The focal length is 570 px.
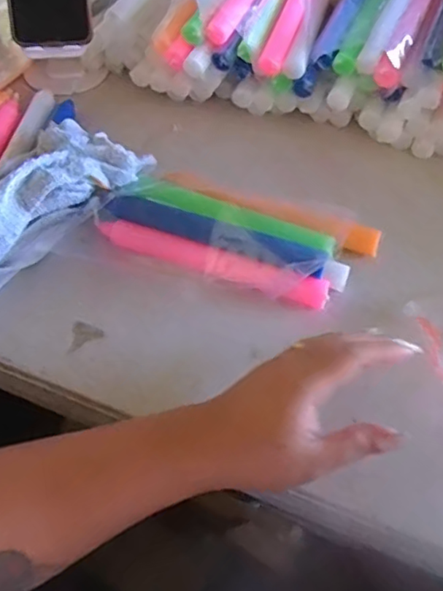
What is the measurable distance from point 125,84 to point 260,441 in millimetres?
461

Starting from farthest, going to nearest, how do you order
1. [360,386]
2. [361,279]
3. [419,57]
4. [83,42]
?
[83,42]
[419,57]
[361,279]
[360,386]

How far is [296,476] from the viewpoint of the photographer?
13.23 inches

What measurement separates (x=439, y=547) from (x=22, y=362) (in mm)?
315

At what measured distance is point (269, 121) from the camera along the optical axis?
0.615 m

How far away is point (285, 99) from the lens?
585 mm

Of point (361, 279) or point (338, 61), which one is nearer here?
point (361, 279)

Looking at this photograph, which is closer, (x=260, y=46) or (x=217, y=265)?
(x=217, y=265)

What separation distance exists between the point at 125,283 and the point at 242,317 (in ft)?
0.333

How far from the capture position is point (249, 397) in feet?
1.168

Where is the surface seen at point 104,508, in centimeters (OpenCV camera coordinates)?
(-6.5, 11.8, 34.0)

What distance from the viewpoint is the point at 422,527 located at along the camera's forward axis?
374 millimetres

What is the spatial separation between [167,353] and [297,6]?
0.408 m

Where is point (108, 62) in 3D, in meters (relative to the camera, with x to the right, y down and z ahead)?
(-0.129, -0.266, 0.637)

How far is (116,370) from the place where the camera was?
0.449 metres

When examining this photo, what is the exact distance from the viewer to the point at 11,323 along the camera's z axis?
1.507 ft

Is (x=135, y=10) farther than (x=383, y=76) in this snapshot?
Yes

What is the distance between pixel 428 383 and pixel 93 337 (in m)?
0.254

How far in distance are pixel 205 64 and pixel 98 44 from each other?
0.145 metres

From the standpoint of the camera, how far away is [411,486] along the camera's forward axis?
1.268ft

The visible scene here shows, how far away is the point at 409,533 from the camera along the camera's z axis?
372 mm

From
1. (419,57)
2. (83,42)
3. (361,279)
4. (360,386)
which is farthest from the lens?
(83,42)

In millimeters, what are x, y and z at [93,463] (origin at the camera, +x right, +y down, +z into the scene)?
(-75, 97, 350)
